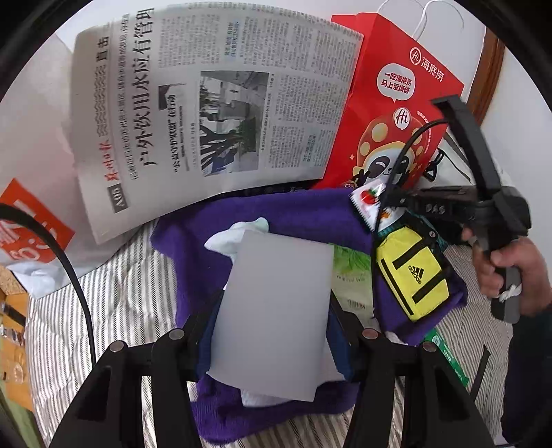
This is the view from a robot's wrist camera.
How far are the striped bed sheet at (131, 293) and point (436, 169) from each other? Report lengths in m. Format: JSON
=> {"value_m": 0.508}
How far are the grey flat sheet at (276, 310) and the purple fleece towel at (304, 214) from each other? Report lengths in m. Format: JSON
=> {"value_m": 0.181}
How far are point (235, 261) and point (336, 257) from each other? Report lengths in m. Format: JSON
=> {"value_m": 0.128}
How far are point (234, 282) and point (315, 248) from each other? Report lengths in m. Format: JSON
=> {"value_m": 0.049}
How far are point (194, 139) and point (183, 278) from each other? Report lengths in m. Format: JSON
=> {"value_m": 0.124}
